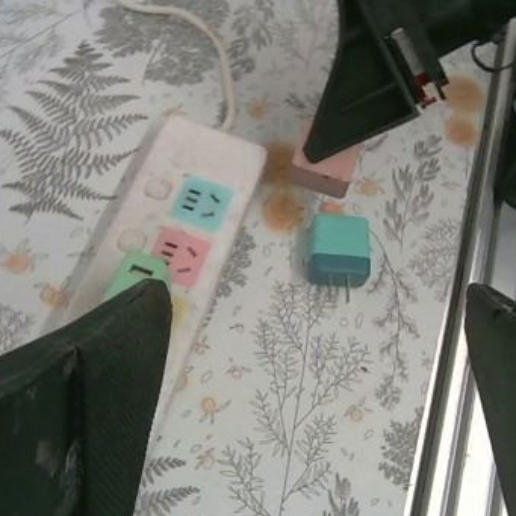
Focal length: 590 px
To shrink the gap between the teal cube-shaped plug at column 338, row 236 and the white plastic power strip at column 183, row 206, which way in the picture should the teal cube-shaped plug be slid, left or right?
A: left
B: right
A
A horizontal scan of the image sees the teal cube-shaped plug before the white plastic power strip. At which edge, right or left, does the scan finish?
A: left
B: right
A
